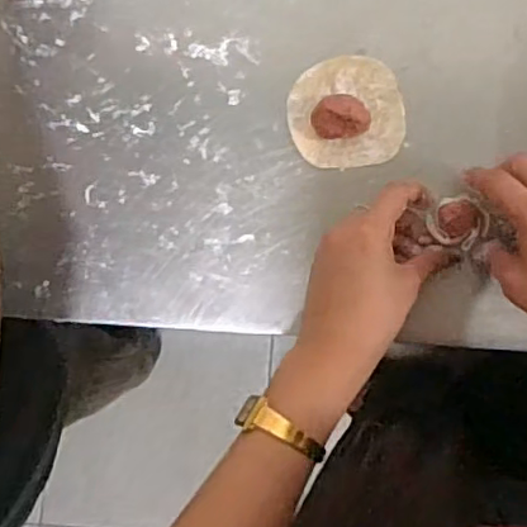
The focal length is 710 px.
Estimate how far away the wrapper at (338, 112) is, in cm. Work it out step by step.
Edges: (285, 112), (406, 113)
Actual size ~ 8.4 cm
Apparent size = sqrt((406 - 285)**2 + (113 - 112)**2) = 121 px
Distance = focal length * actual size / apparent size = 710 * 8.4 / 121 = 49.3 cm
